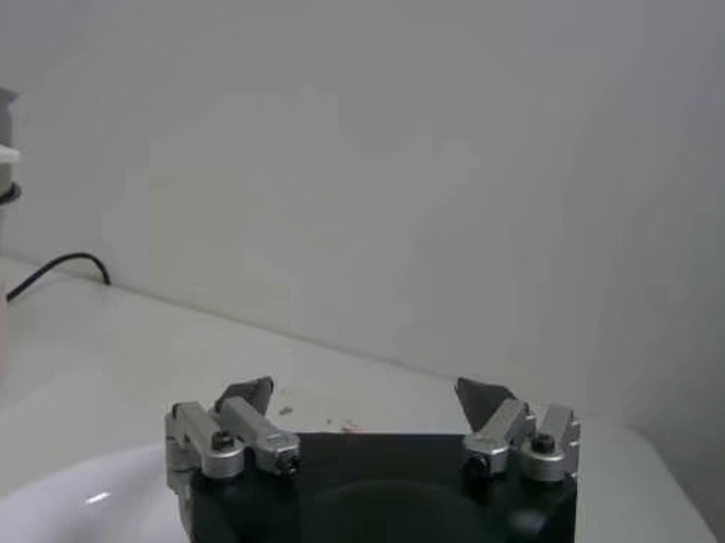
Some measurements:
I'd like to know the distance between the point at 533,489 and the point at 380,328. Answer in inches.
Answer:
16.1 inches
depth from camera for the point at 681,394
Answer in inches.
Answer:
19.7 inches
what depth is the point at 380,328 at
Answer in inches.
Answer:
21.5 inches
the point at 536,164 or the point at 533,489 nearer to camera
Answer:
the point at 533,489
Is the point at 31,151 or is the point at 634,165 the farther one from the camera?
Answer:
the point at 31,151
